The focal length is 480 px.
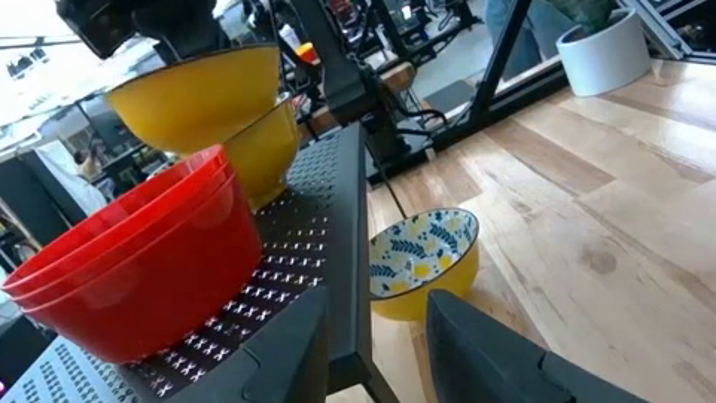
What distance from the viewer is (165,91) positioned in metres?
0.29

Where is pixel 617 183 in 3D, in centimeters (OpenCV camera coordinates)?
(21.8, -1.5, 41.3)

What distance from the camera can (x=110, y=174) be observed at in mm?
3598

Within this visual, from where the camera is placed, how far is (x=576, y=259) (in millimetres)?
351

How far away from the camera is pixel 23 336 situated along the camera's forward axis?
2823mm

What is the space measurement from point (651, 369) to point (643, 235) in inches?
4.76

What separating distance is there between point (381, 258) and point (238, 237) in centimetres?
23.7

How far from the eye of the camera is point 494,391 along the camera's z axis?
0.07 meters

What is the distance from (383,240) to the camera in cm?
44.5

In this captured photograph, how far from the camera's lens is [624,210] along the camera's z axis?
0.38 m

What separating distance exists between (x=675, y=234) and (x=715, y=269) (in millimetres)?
45

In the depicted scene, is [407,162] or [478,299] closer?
[478,299]

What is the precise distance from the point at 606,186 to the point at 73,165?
13.748 ft

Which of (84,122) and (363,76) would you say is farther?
(84,122)

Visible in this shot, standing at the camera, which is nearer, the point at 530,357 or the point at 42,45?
the point at 530,357

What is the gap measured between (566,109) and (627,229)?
0.961 feet

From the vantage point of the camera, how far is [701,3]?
64.2cm

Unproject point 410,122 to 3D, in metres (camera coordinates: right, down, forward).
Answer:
(0.085, -0.129, 0.806)

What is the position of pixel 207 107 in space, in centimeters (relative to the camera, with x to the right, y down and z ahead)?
(-9.4, -5.8, 30.0)

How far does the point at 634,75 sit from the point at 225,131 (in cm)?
50.4

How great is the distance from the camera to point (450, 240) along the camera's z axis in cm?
41.8

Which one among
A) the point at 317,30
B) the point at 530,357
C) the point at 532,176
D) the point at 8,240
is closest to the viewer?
the point at 530,357

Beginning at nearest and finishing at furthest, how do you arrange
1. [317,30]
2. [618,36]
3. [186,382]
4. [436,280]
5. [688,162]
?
[186,382]
[436,280]
[688,162]
[618,36]
[317,30]
